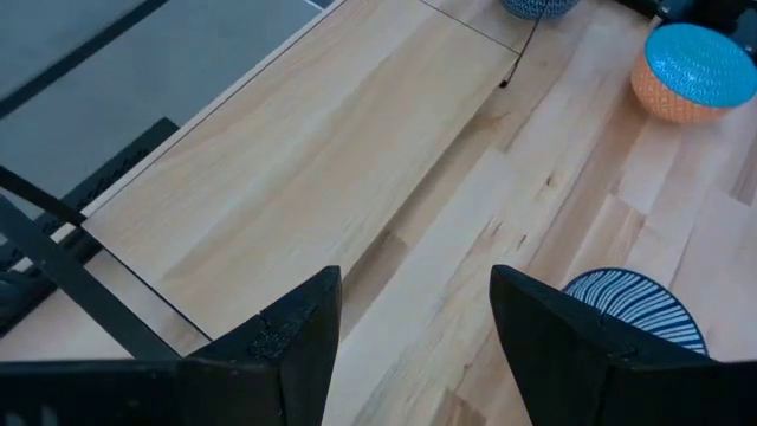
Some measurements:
Question: gap between jaw tips and the blue patterned bowl seen at (616, 290)?
Answer: approx. 280 millimetres

